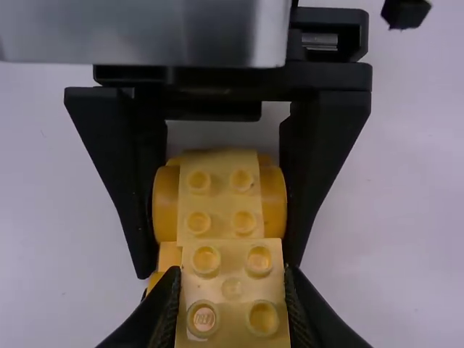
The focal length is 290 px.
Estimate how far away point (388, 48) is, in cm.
21.0
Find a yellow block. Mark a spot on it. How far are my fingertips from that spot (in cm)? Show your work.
Where the fingertips would meet: pixel (234, 281), depth ~ 9.5 cm
Yellow block: pixel (233, 307), depth ~ 8.4 cm
Forward = object depth - fingertip depth = 8.4 - 9.5 = -1.1 cm
Right of the fingertips ~ -0.1 cm
Down from the fingertips ~ 0.4 cm
Straight-line distance = sqrt(forward**2 + right**2 + down**2) = sqrt((-1.1)**2 + (-0.1)**2 + 0.4**2) = 1.2 cm
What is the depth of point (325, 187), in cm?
10.5
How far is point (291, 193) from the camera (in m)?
0.111
